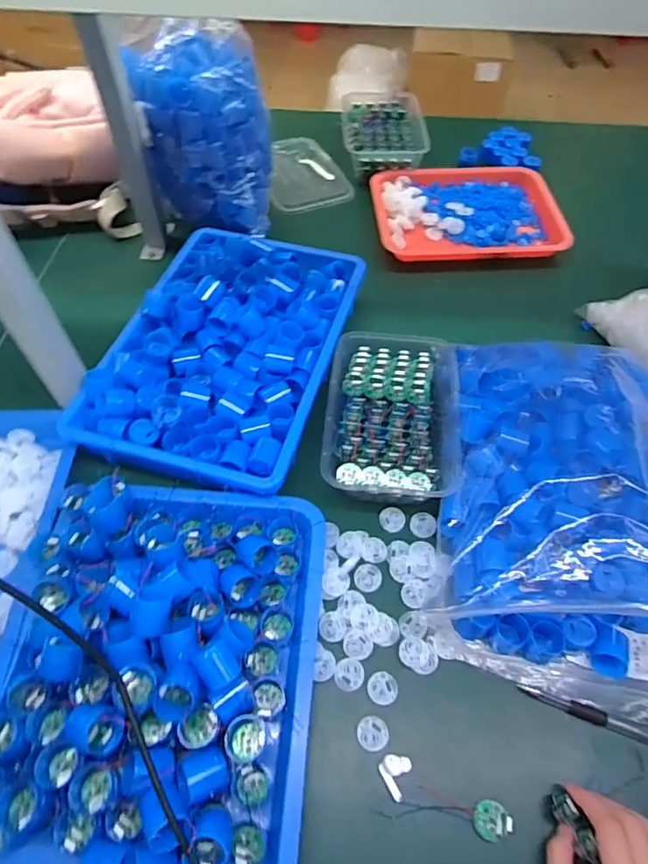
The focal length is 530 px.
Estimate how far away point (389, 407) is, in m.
0.570
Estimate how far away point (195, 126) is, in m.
0.660
